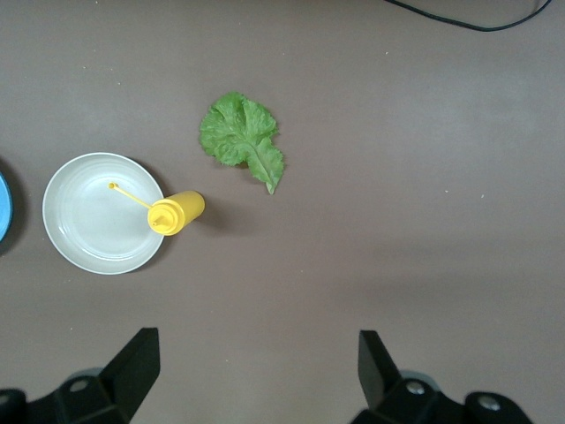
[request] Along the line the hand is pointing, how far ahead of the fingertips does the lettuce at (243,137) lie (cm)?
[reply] 40.5 cm
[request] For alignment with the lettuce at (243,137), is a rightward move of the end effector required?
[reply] Nope
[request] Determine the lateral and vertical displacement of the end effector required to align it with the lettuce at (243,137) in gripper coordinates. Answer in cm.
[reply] Left 5.2 cm, then up 13.6 cm
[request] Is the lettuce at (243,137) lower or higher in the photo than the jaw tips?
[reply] Higher
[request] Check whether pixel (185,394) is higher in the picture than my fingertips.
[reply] Nope
